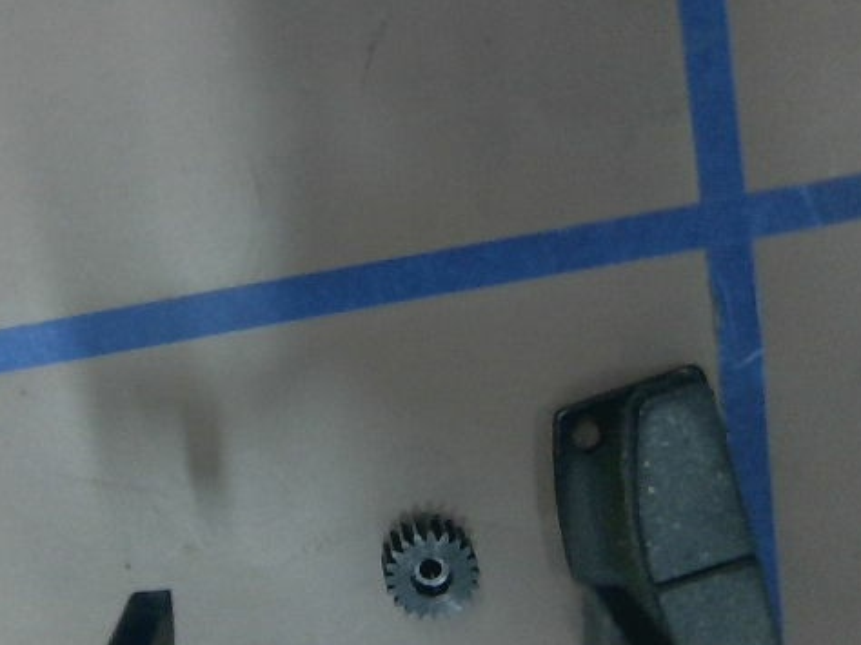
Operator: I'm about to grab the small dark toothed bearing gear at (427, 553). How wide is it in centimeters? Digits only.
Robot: 2.2
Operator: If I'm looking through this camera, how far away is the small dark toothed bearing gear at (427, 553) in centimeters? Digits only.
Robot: 19.8
